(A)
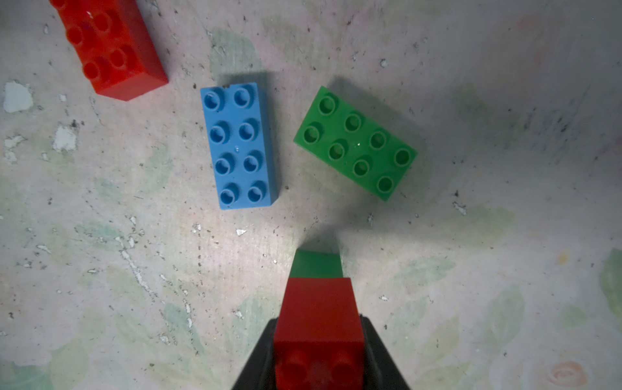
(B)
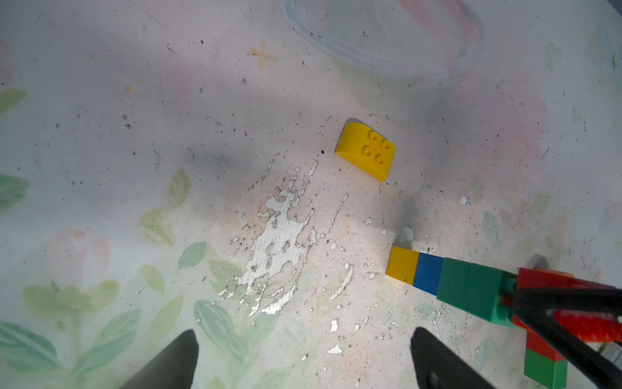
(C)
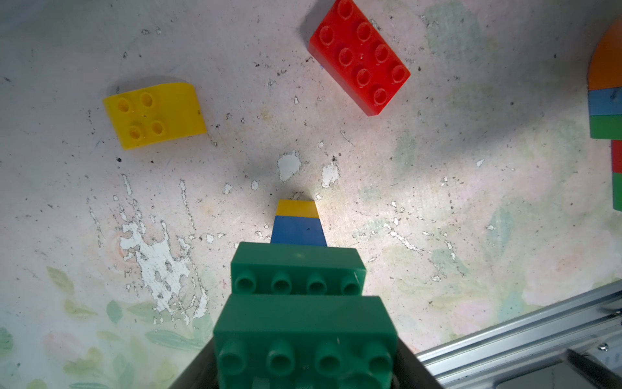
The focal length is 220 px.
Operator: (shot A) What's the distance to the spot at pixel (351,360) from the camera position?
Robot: Maybe 7.1 cm.
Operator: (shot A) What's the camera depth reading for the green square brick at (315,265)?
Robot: Around 14.1 cm.
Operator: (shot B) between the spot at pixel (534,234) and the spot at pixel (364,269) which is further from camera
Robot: The spot at pixel (534,234).
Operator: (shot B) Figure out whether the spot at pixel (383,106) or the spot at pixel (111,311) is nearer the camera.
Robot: the spot at pixel (111,311)
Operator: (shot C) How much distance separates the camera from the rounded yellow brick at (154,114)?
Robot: About 14.7 cm.
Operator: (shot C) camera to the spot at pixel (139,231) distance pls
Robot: 19.2 cm or so.
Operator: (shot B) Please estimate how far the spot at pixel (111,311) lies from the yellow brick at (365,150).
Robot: Looks like 24.5 cm.
